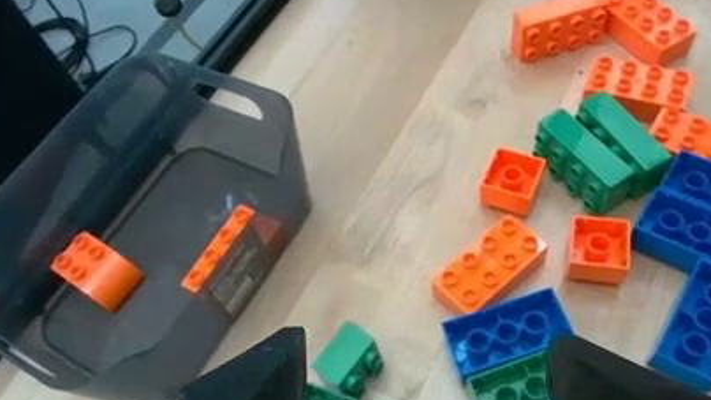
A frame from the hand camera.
From the orange brick @ (x=488, y=270), the jaws are off to the left as seen in the photo.
Direction to move the gripper sideways, away from the green block @ (x=507, y=392): left.
Vertical direction of the orange brick @ (x=488, y=270) from the green block @ (x=507, y=392) in the frame: up
